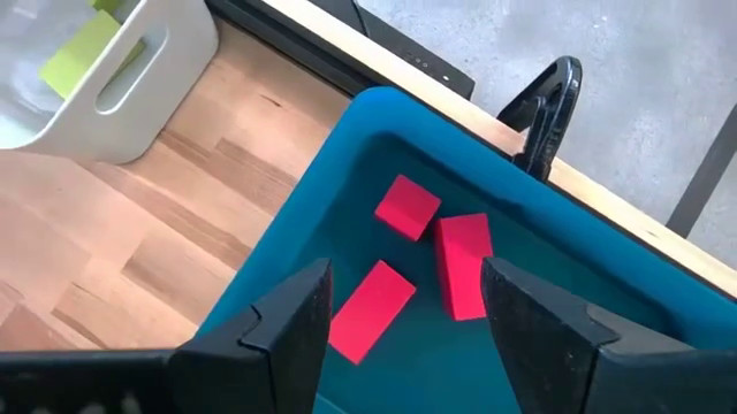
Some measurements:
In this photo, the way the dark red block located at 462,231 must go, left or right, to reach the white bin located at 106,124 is left.
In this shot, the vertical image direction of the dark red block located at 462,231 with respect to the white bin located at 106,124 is down.
